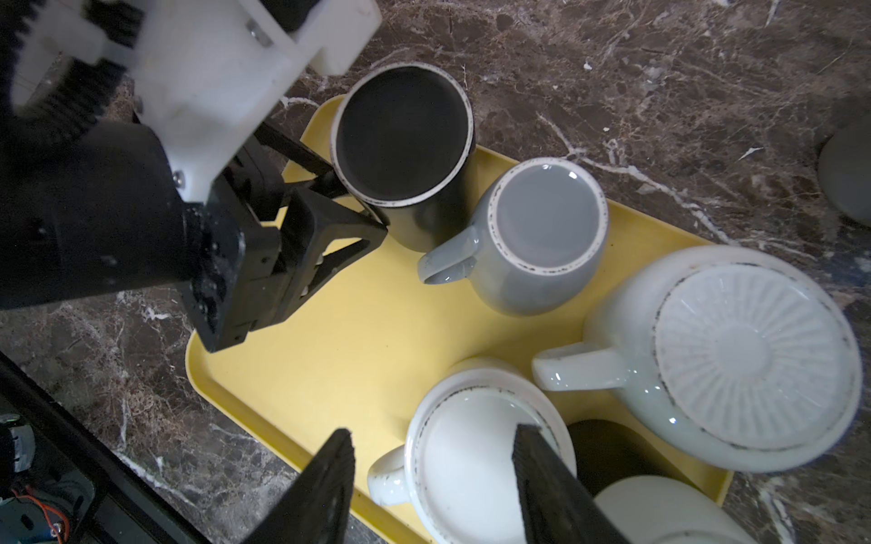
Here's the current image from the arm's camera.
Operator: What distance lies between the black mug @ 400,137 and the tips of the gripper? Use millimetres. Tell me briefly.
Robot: The gap is 136 millimetres.
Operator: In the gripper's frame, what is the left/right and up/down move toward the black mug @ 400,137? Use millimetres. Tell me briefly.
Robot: The gripper should go 16 millimetres left and 73 millimetres up.
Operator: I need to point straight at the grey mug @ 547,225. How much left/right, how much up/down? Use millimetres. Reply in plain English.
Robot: 53 millimetres right and 42 millimetres up in the gripper's own frame.
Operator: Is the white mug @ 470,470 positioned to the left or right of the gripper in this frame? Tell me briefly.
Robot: Right, as far as I can tell.
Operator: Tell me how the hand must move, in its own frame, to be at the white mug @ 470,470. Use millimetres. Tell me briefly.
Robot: Go 18 millimetres right, 57 millimetres down and 27 millimetres forward.
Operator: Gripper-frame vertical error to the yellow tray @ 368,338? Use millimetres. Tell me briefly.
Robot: The gripper should go 68 millimetres down.
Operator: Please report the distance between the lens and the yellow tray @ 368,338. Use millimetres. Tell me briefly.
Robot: That's 243 millimetres.
